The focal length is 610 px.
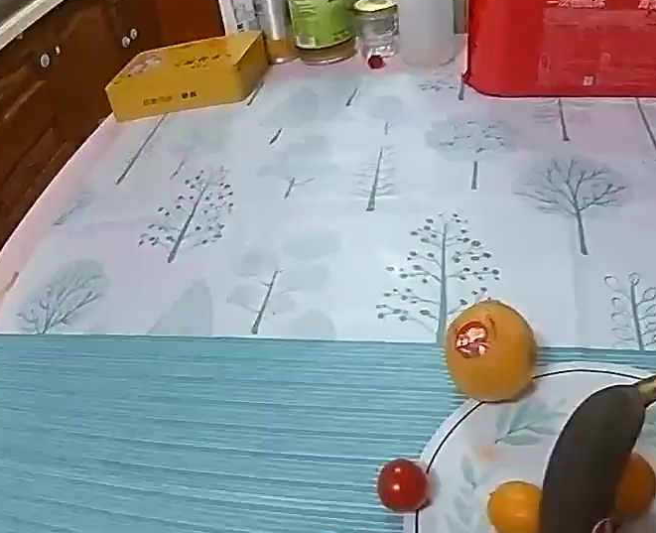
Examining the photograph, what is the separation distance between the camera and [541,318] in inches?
14.82

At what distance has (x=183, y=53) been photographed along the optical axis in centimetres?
72.1

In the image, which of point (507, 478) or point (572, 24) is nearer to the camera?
point (507, 478)

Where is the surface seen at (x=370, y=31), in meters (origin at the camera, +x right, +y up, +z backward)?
(0.036, 0.281, -0.695)

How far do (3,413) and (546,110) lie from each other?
21.72 inches

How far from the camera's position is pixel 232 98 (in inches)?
26.90

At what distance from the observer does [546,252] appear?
0.420 m

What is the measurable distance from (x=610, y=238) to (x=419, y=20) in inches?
13.92

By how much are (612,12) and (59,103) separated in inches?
61.74

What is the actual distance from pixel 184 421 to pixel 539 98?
0.454 m

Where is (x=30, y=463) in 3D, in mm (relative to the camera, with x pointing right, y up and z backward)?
(-219, -122, -380)

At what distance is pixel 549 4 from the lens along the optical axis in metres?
0.499

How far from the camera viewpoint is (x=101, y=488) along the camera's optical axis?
352mm

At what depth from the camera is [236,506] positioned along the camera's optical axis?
325mm

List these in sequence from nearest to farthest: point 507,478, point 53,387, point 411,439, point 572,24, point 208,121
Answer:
point 507,478
point 411,439
point 53,387
point 572,24
point 208,121

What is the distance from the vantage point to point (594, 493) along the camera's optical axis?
230mm

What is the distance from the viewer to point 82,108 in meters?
1.749

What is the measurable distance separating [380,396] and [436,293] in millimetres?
89

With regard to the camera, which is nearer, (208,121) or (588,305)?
(588,305)

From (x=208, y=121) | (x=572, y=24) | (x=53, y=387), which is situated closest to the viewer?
(x=53, y=387)

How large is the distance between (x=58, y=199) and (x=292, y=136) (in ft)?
0.875

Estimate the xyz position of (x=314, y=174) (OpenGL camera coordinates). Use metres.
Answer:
(-0.015, 0.082, -0.542)

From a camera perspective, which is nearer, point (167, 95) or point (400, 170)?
point (400, 170)
